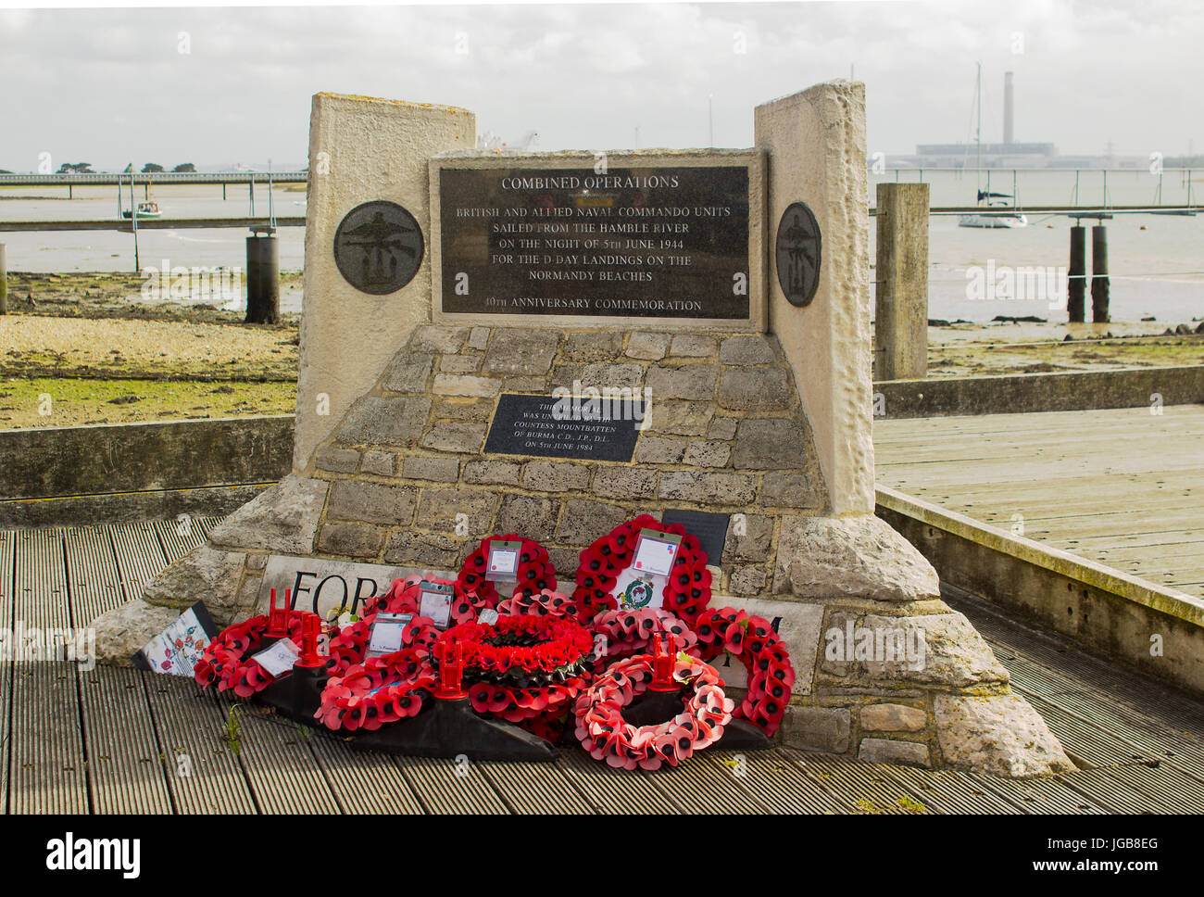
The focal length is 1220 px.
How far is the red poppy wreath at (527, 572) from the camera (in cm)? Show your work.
Edges: (457, 579), (556, 579)
Real size ~ 39.2 cm
Size in pixels = 556 - 457 = 99 px
Distance from the camera = focal length * real size / size in pixels = 1220 * 39.2 / 99 = 483.1 cm
